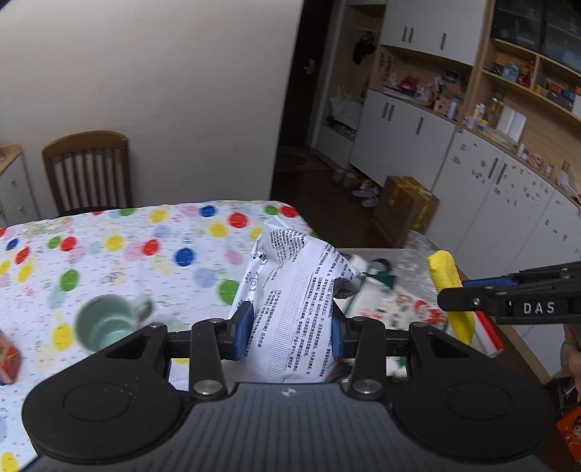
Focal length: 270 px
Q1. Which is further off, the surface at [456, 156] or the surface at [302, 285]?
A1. The surface at [456, 156]

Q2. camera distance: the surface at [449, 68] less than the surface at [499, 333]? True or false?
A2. False

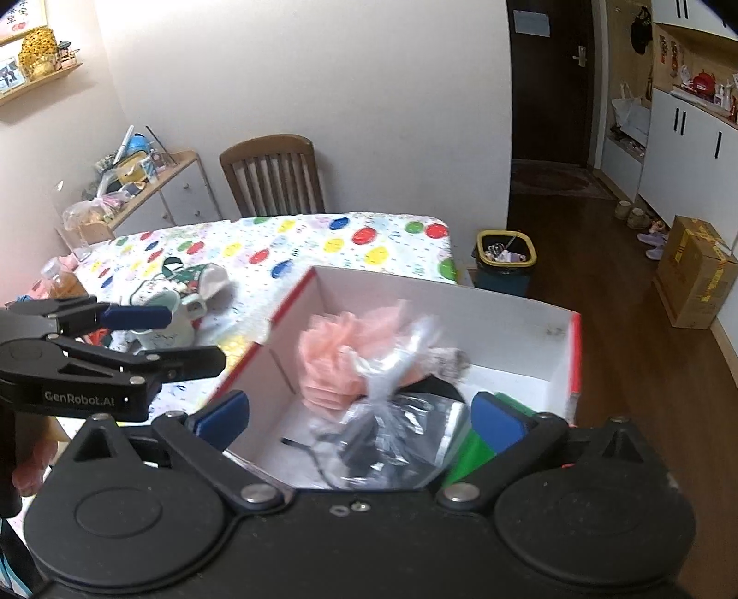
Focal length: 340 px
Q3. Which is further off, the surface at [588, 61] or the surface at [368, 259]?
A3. The surface at [588, 61]

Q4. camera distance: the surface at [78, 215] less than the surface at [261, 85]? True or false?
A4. True

